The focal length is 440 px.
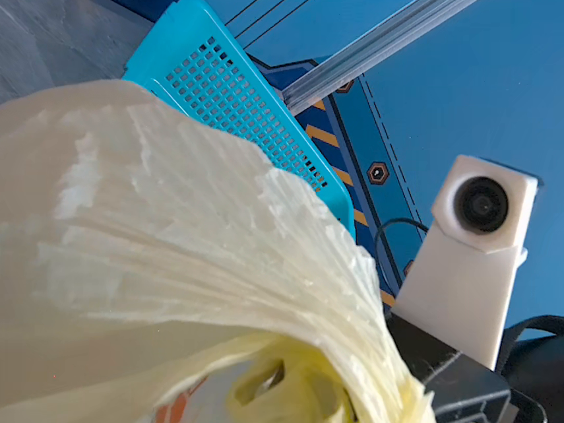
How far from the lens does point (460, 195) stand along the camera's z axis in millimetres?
189

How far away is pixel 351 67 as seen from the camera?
0.876 metres

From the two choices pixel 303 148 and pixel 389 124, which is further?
pixel 389 124

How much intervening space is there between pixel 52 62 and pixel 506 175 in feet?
1.444

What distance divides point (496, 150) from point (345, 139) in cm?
29.6

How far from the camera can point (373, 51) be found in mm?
849

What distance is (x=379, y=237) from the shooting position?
86.5 cm

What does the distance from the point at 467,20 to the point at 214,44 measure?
1.644 ft

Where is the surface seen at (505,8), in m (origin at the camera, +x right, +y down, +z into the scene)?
(0.397, -0.335, 0.750)

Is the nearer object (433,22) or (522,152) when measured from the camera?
(522,152)

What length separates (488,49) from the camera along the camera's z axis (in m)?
0.765

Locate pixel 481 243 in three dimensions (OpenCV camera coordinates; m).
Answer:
(0.086, 0.013, 0.180)

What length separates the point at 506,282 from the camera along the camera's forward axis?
0.175 meters

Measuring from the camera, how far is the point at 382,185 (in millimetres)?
866

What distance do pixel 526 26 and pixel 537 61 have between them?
0.060 metres

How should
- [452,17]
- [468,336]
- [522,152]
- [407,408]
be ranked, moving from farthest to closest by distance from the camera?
1. [452,17]
2. [522,152]
3. [468,336]
4. [407,408]

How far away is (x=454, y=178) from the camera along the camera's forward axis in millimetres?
188
